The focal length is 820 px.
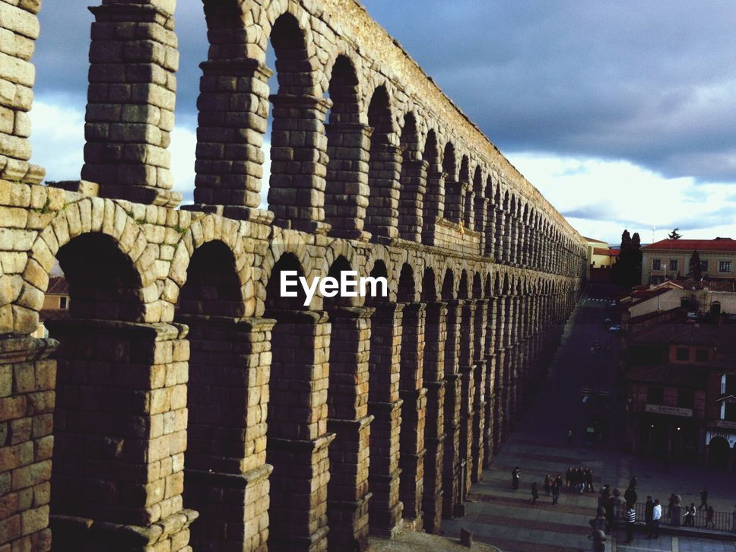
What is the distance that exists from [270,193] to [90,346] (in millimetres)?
7163

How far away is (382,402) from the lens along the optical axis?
2561cm

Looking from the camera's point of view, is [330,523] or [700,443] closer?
[330,523]

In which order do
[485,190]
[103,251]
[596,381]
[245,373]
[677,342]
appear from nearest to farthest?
[103,251], [245,373], [485,190], [677,342], [596,381]

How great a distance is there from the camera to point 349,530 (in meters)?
22.4

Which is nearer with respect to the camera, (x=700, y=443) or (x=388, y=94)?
(x=388, y=94)

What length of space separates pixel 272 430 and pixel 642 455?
38.5 metres

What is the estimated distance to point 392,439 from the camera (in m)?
25.8

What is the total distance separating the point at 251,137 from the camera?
16316mm

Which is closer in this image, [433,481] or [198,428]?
[198,428]

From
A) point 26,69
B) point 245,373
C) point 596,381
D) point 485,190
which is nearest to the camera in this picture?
point 26,69

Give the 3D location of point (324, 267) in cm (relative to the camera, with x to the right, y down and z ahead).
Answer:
(-106, -21, 2006)

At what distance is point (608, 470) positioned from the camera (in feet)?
157

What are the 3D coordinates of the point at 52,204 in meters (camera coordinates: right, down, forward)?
(-4.19, -0.95, 11.10)

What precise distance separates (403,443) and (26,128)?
2053 centimetres

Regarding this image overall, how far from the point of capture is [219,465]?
654 inches

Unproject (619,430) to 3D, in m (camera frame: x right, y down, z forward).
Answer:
(17.85, 10.99, 57.59)

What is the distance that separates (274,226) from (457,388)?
19570 millimetres

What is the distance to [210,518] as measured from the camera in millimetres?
16796

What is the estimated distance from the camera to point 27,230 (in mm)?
10660

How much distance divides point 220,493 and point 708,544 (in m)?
23.6

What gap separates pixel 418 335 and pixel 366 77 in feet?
30.4

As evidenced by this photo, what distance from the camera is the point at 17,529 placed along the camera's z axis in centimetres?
1065
